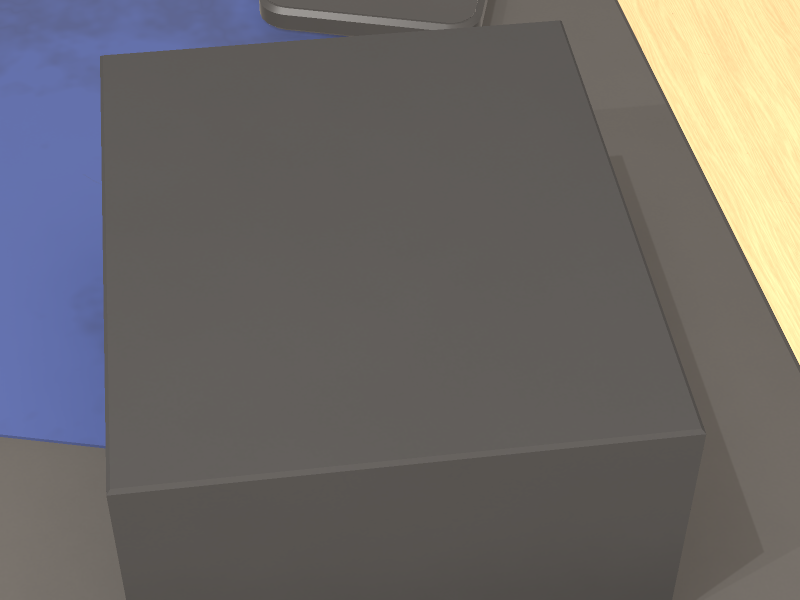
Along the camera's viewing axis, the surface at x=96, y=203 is 449 millimetres out.
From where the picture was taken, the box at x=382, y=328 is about 332 millimetres away.
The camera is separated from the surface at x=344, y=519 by 317 millimetres.
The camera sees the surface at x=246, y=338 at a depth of 329 millimetres.
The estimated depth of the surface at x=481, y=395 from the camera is 319 millimetres.
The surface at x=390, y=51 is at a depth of 397 millimetres.
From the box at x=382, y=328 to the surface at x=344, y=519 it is 40 millimetres.
